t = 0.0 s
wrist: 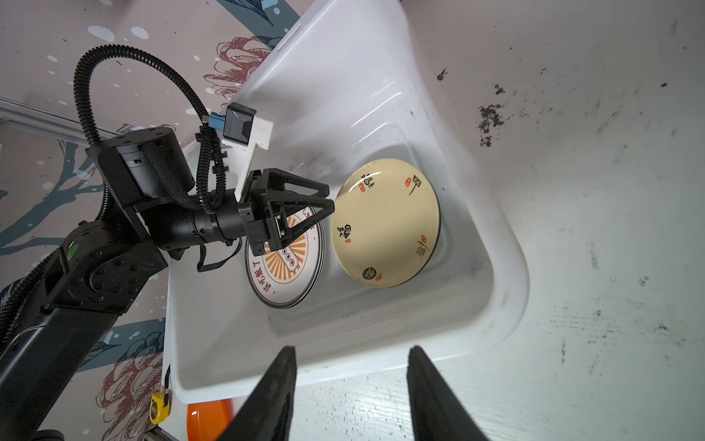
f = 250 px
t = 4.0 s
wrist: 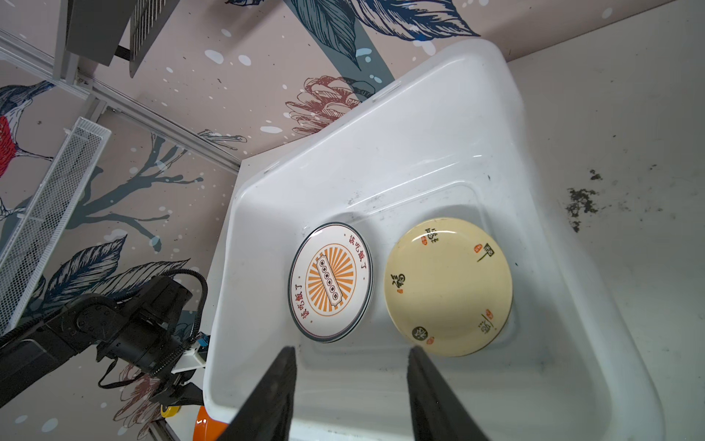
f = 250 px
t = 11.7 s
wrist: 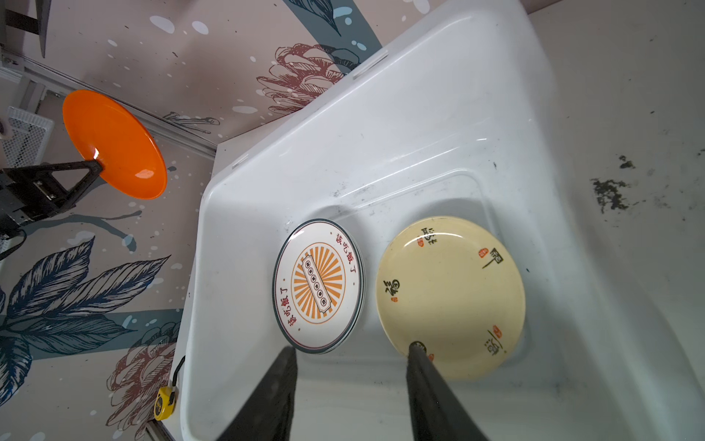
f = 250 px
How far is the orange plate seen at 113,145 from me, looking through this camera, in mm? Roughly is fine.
366 millimeters.
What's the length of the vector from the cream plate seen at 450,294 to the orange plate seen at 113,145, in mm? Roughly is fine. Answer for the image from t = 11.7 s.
502 millimeters.
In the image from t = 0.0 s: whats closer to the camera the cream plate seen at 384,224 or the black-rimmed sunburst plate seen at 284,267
The cream plate.
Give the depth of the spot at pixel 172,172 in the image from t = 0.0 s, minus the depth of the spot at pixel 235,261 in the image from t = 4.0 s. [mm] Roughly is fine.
-144 millimeters.
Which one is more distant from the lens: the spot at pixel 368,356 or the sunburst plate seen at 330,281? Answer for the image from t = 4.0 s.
The sunburst plate seen at 330,281.
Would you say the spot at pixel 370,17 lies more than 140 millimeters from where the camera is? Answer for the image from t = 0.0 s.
Yes.
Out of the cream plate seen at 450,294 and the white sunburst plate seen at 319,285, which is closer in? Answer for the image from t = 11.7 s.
The cream plate.
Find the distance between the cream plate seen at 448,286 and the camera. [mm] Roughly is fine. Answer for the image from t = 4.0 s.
306 millimeters.
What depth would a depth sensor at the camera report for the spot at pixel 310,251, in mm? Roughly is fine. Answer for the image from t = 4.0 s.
460 millimeters.
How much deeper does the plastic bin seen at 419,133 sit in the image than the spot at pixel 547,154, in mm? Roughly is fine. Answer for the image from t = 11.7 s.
151 millimeters.
